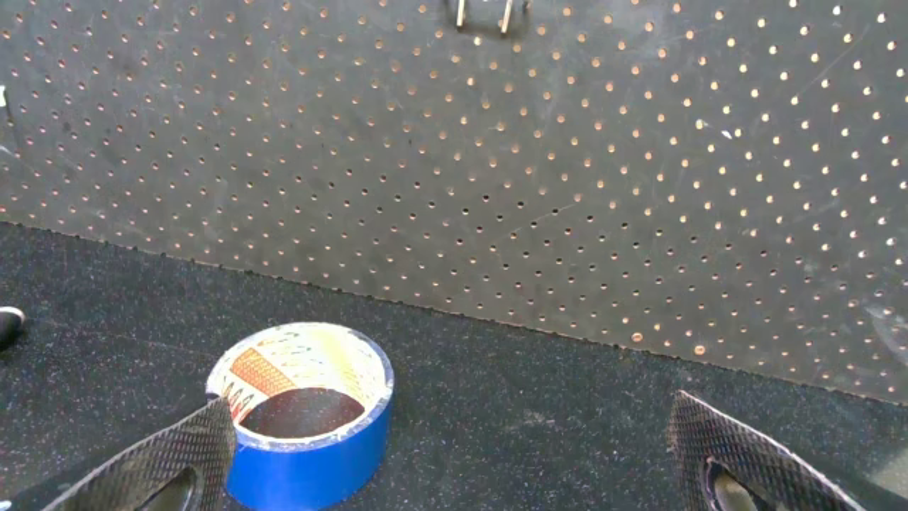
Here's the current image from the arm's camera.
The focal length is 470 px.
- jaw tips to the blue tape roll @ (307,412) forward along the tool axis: 12.8 centimetres
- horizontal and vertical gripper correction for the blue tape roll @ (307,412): 9.0 centimetres left / 14.0 centimetres down
